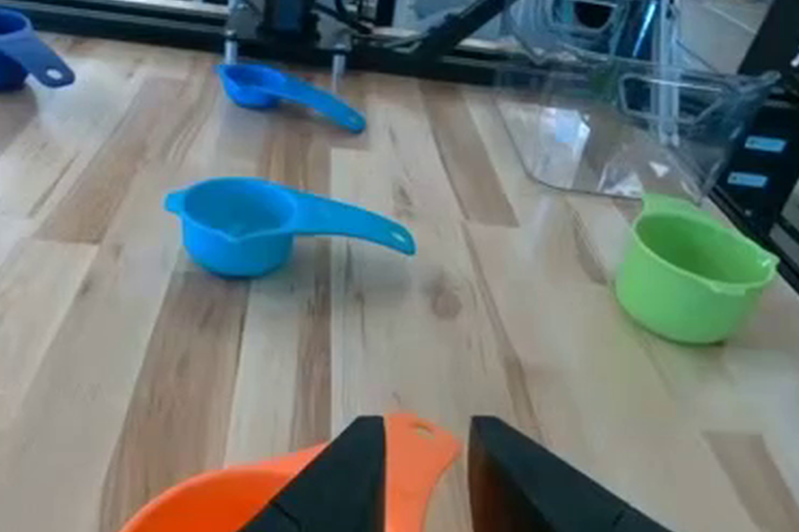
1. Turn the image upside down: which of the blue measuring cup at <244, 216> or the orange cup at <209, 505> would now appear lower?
the blue measuring cup
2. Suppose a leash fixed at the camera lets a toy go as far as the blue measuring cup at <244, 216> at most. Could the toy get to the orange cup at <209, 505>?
yes
